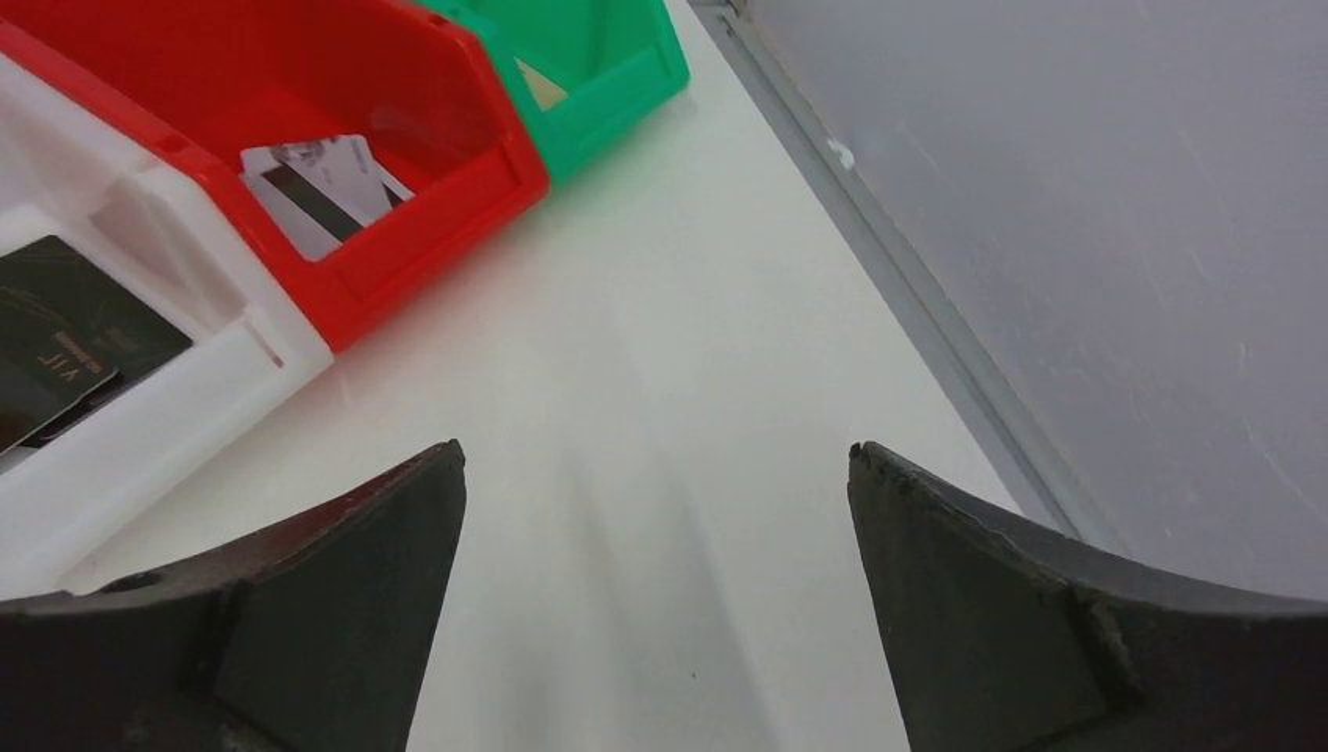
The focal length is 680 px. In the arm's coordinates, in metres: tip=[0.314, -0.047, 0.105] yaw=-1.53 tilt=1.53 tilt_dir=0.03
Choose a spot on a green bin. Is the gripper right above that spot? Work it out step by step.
Green bin: pixel (583, 54)
Going straight down, the gripper lands at: (608, 603)
Gap right in the picture ~ -0.030 m
Gap up in the picture ~ 0.297 m
Picture right, in the arm's axes = (cos(yaw), sin(yaw)) = (cos(-1.53), sin(-1.53)) = (0.041, -0.999)
Picture up, in the arm's axes = (-sin(yaw), cos(yaw)) = (0.999, 0.041)
Move = gap right * picture right + gap up * picture up = -0.030 * (0.041, -0.999) + 0.297 * (0.999, 0.041) = (0.295, 0.042) m
Goal = tip + move = (0.314, -0.047) + (0.295, 0.042) = (0.609, -0.005) m
Distance to move = sqrt(0.295**2 + 0.042**2) = 0.298 m
Lined up (within 0.02 m)? 0.298 >= 0.02, so no
